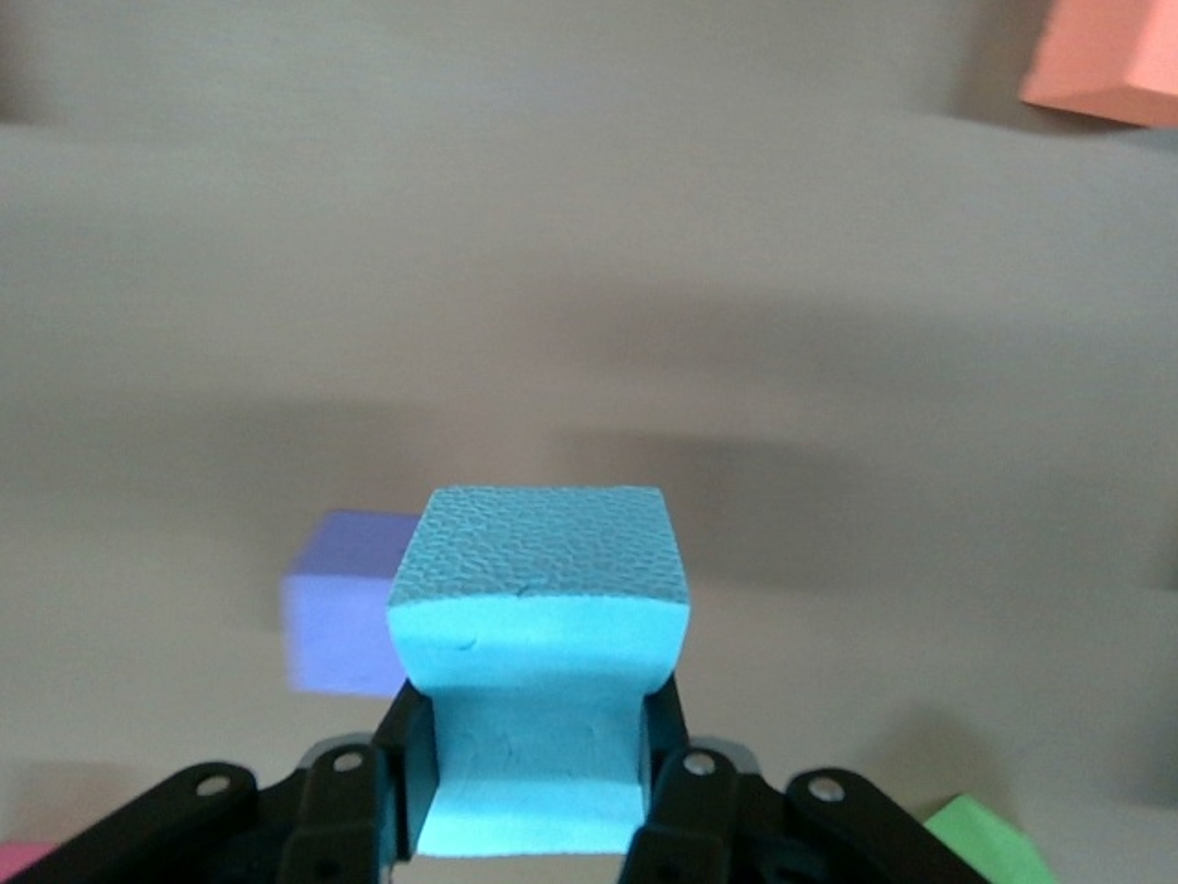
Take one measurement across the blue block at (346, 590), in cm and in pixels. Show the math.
Actual span ≈ 8.1 cm
Opposite edges: (338, 694), (353, 512)
Apparent span = sqrt((353 - 338)^2 + (694 - 512)^2) = 183 px
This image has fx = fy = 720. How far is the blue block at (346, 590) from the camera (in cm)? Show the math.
Depth = focal length * actual span / apparent span = 720 * 8.1 / 183 = 31.9 cm
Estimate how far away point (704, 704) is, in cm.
39.1
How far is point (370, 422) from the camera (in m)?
0.329
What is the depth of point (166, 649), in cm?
37.1
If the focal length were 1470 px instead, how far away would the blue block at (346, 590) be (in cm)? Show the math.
Depth = focal length * actual span / apparent span = 1470 * 8.1 / 183 = 65.1 cm
